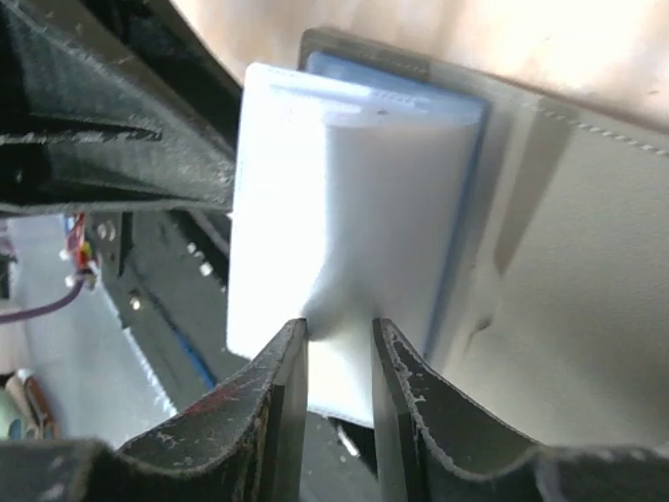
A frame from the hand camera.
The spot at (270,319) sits 15.6cm from the camera.
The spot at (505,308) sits 15.8cm from the camera.
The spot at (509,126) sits 14.8cm from the camera.
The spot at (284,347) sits 11.9cm from the camera.
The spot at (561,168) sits 13.8cm from the camera.
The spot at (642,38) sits 11.9cm from the camera.
